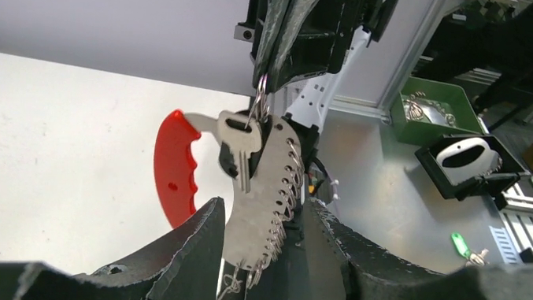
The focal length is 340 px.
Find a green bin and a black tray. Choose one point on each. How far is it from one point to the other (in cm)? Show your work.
Green bin: at (416, 132), depth ≈ 76.6 cm
Black tray: at (482, 185), depth ≈ 66.8 cm
Difference across the image ≈ 14.3 cm
Depth difference = 76.6 − 66.8 = 9.8 cm
Distance = √(difference across the image² + depth difference²) = √(14.3² + 9.8²) = 17.3 cm
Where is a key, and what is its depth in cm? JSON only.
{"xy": [241, 138], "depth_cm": 17.0}
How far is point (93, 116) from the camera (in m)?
0.67
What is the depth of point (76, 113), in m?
0.67
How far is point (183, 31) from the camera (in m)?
0.75
